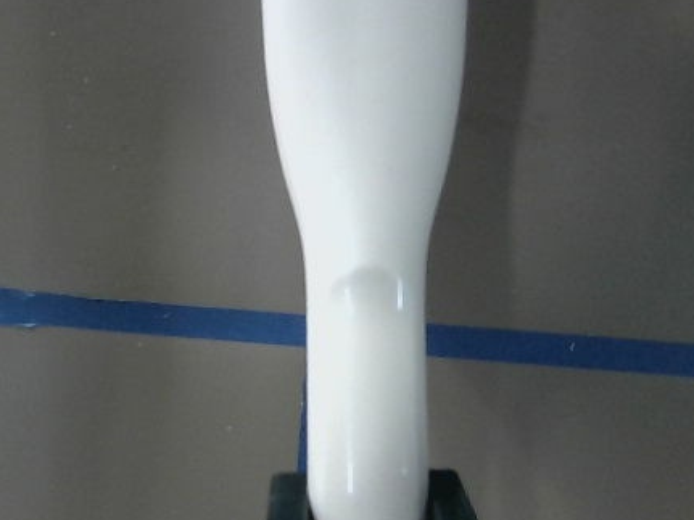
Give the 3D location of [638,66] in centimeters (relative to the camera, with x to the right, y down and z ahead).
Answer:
(7.7, -5.1, 20.0)

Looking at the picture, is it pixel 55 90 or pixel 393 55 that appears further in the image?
pixel 55 90

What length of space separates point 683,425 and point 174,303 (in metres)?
0.15

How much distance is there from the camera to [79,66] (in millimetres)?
200

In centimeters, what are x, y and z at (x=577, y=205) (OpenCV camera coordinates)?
(6.3, -1.5, 20.8)

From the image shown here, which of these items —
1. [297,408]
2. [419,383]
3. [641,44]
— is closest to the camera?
[419,383]

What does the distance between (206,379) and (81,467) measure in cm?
4.9

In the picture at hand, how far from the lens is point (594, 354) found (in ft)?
0.71

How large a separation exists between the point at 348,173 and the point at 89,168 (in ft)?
0.31

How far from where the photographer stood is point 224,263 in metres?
0.21

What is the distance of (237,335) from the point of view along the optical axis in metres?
0.21

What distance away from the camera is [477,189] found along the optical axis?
0.678 feet

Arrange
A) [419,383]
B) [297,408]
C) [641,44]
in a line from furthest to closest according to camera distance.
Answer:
[297,408], [641,44], [419,383]

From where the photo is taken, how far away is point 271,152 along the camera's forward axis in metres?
0.20

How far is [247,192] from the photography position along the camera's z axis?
0.678ft

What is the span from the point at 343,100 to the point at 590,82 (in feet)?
0.28

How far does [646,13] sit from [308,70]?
10.1cm

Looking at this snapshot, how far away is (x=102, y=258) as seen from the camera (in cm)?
21.1

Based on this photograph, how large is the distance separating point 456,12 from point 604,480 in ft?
0.48

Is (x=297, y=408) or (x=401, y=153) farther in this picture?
(x=297, y=408)

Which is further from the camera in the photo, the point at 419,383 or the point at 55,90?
the point at 55,90

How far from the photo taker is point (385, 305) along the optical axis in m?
0.14

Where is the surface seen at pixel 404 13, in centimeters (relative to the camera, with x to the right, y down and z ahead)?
(1.2, -4.9, 14.9)
